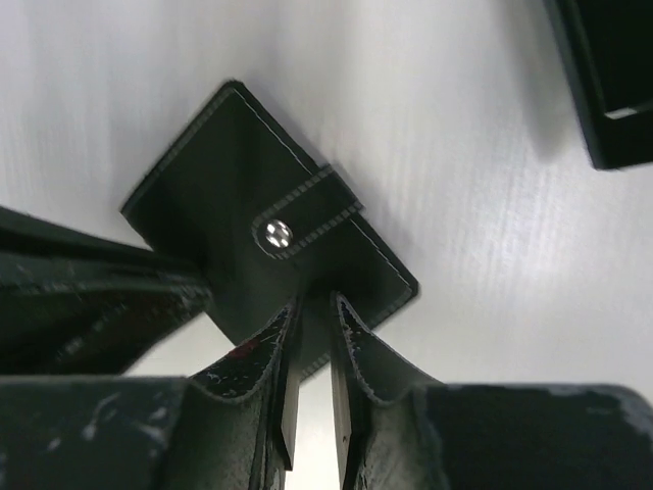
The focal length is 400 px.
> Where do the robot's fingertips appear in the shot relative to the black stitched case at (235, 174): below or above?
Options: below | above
below
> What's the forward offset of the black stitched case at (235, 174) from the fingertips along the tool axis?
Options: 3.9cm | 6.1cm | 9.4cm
3.9cm
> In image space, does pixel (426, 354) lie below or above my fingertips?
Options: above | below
below
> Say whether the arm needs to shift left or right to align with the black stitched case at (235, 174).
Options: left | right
left
